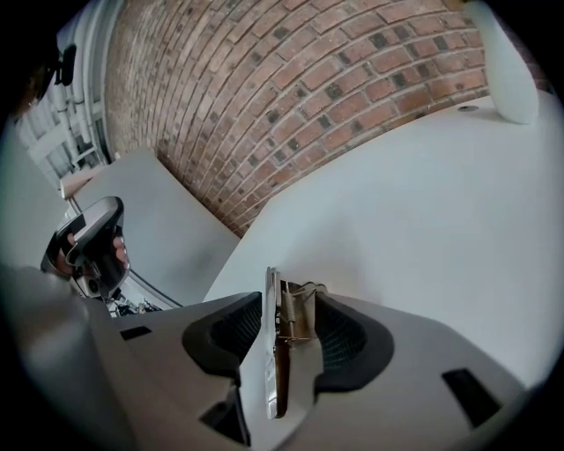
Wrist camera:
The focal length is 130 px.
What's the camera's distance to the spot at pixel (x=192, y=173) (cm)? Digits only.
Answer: 66.8
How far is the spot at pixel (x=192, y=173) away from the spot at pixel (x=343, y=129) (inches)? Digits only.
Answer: 31.1
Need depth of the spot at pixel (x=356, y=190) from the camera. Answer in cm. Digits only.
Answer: 23.6
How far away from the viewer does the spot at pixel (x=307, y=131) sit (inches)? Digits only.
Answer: 14.6
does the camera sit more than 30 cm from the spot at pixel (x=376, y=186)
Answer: No.
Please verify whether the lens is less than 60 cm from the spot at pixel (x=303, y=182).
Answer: Yes.
